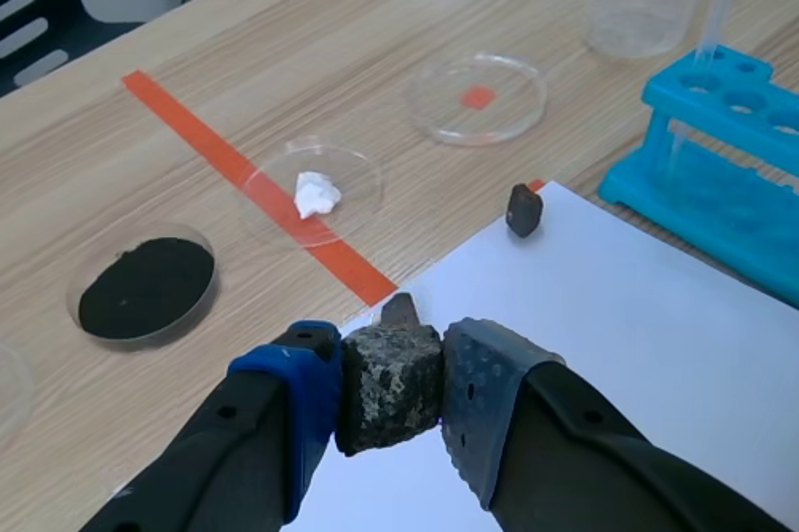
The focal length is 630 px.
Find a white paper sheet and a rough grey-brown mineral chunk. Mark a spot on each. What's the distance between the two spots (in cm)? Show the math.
White paper sheet: at (586, 357), depth ≈ 30.0 cm
Rough grey-brown mineral chunk: at (386, 378), depth ≈ 13.7 cm
Difference across the image ≈ 10.9 cm
Depth difference = 30.0 − 13.7 = 16.3 cm
Total distance = √(difference across the image² + depth difference²) = √(10.9² + 16.3²) = 19.6 cm
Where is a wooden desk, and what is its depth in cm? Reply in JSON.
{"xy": [29, 166], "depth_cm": 45.9}
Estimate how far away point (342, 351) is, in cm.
14.1
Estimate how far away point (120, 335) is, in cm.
34.8
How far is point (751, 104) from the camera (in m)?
0.290
